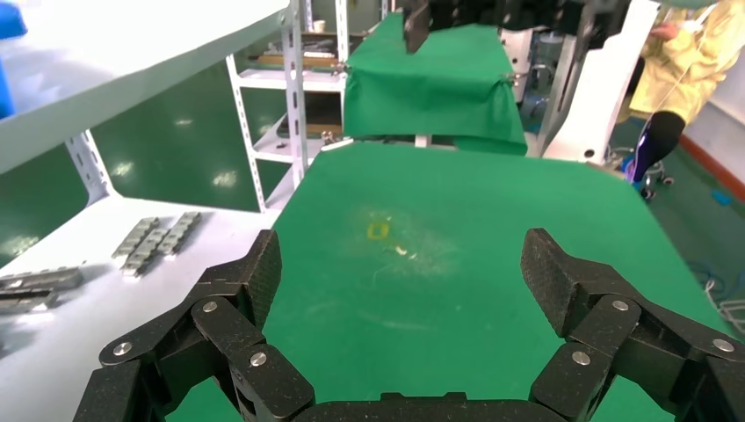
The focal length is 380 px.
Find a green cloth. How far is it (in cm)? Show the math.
Location: (436, 91)
Opposite edges: (349, 72), (510, 87)
Size in pixels = sqrt((510 - 349)^2 + (87 - 72)^2) = 162 px
Actual size ≈ 56.3 cm
Depth = focal length * actual size / size in pixels = 380 * 56.3 / 162 = 132.1 cm
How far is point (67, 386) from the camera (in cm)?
49.1
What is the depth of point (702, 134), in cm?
279.9
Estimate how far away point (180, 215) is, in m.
0.795
